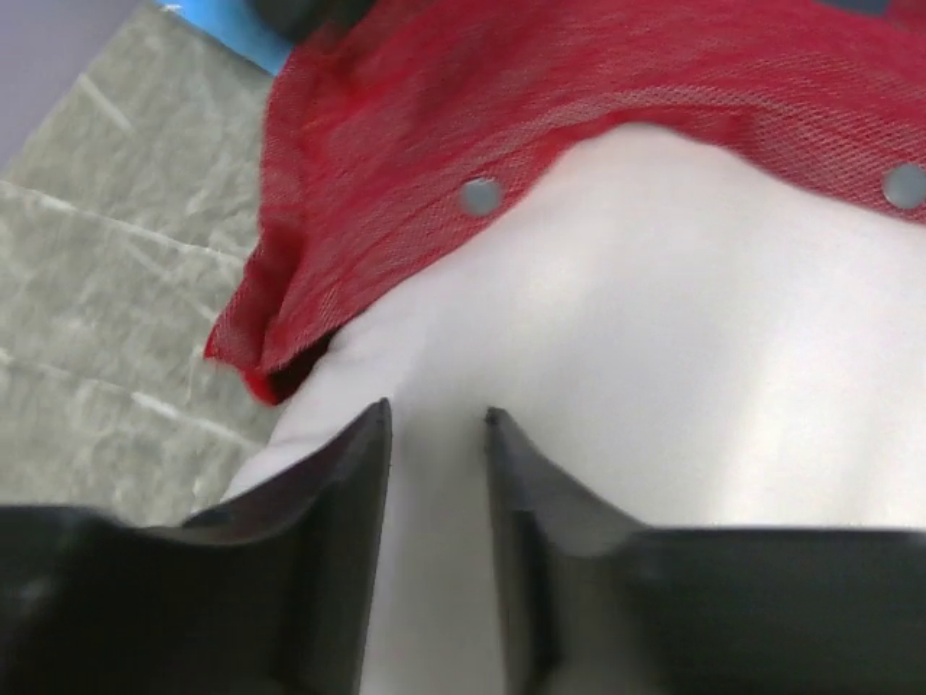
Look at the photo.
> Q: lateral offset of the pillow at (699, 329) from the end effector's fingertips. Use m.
0.069 m right
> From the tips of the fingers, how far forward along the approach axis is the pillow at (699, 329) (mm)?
roughly 20 mm
